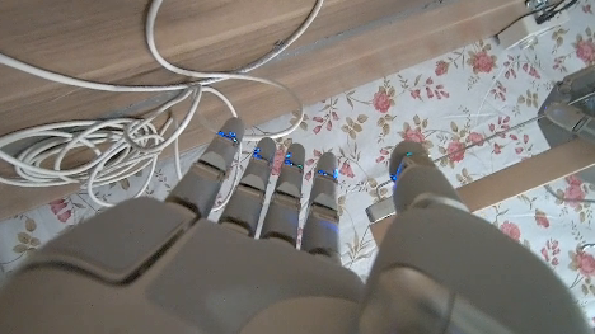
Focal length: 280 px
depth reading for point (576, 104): 295 millimeters.
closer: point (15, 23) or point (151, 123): Point (15, 23).
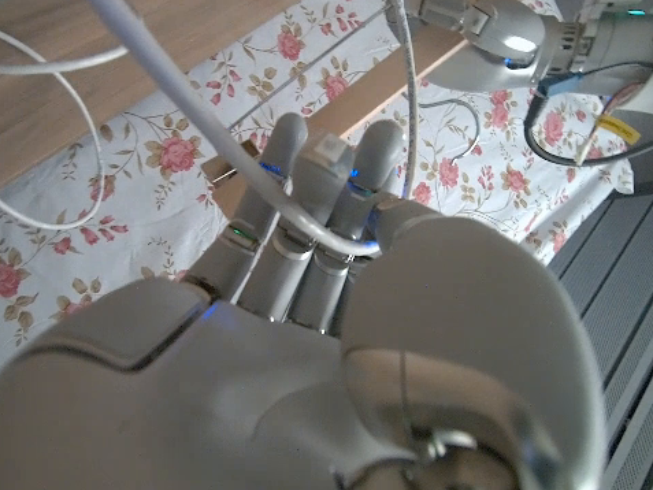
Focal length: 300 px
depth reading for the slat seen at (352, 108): 241 millimeters.
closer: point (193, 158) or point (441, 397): Point (441, 397).
